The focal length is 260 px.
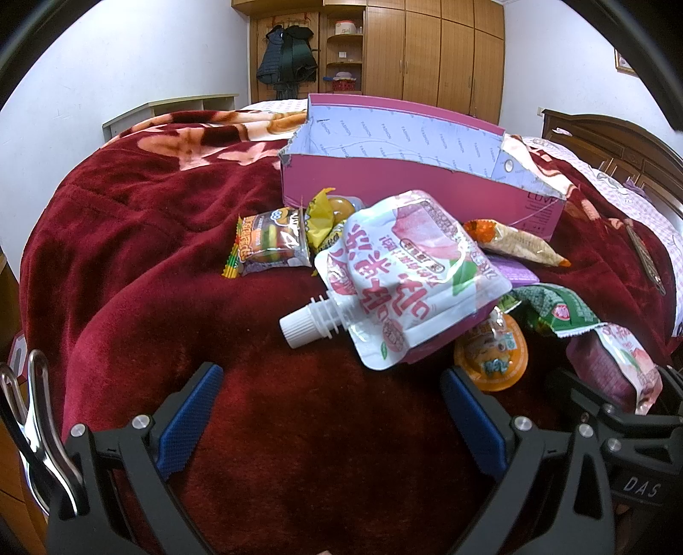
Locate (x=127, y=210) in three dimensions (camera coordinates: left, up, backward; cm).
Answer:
(19.3, 7.8, -18.4)

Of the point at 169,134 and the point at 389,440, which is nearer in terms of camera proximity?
the point at 389,440

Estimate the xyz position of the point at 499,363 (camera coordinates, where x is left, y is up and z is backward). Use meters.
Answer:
(-0.074, -0.031, -0.095)

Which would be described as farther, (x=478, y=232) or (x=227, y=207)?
(x=227, y=207)

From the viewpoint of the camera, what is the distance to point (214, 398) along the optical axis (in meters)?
0.092

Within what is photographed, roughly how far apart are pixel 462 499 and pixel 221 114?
608 millimetres

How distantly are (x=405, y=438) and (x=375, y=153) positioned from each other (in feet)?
1.092

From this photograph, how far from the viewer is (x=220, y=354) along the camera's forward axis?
4.31 inches

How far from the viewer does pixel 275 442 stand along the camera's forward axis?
82 millimetres

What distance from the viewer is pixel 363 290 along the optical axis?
10.8 centimetres

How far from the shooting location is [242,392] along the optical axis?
96mm

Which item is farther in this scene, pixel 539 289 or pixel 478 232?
pixel 478 232

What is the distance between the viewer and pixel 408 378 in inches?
4.04

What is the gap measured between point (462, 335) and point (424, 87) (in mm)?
3031

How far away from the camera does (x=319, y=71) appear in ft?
7.619

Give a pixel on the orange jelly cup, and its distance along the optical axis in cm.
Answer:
(490,358), 9.7 cm

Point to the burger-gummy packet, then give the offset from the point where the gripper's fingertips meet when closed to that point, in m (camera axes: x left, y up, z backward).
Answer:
(270,247), offset (0.034, 0.060, -0.015)

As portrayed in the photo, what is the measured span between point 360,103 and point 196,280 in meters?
0.285

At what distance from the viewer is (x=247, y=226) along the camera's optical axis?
0.517 ft
